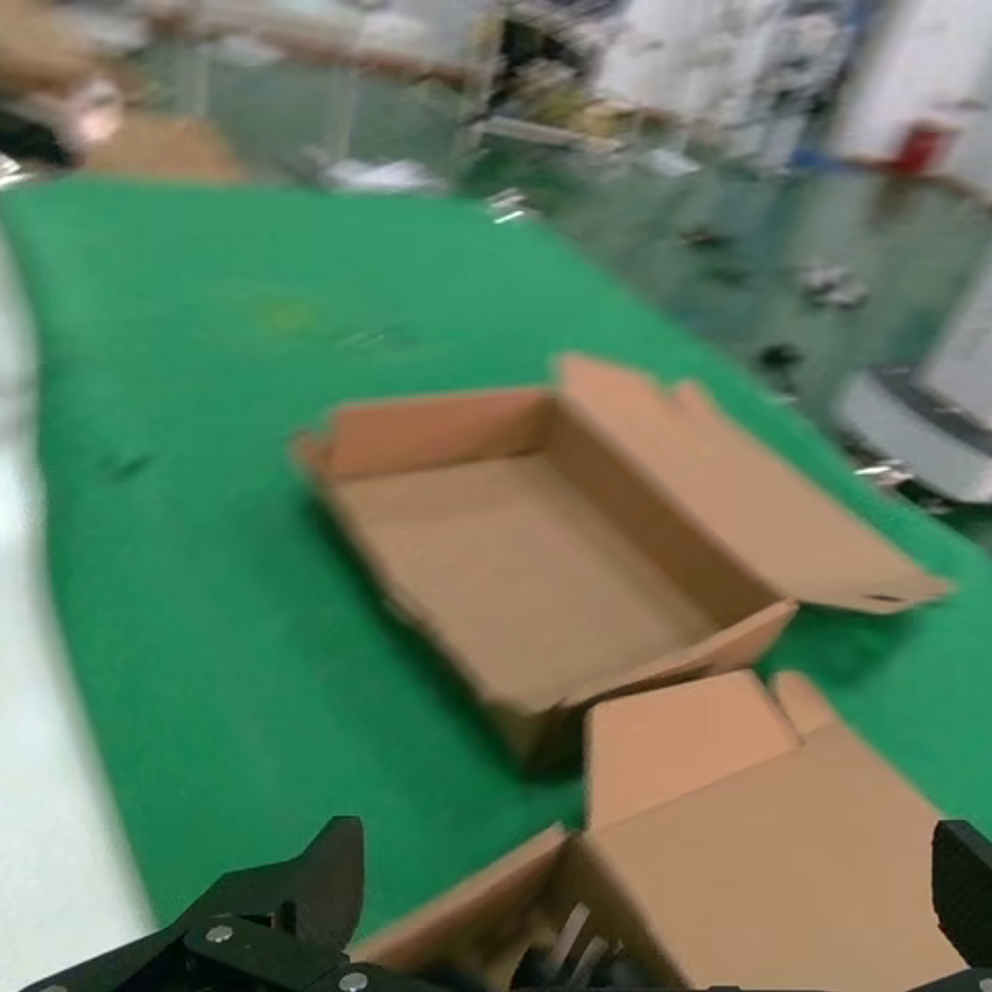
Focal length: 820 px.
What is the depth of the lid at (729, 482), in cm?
62.8
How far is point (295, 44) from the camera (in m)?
4.489
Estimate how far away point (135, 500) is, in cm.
46.1
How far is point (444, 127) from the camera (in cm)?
479.7
